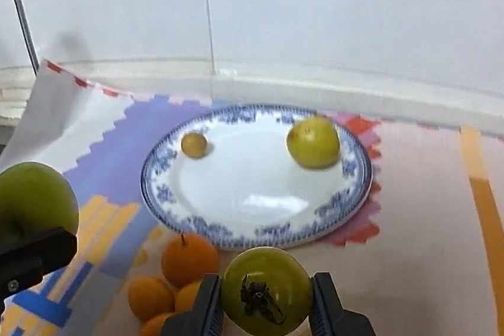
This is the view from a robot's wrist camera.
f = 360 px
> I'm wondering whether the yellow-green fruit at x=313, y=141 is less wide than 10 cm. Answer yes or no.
yes
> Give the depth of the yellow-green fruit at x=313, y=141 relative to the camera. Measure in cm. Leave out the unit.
32.5
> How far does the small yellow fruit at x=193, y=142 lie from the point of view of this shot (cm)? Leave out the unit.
36.1
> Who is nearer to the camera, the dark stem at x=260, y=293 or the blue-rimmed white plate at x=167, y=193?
dark stem
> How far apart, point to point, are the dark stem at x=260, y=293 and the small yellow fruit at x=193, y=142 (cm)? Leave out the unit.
27.9
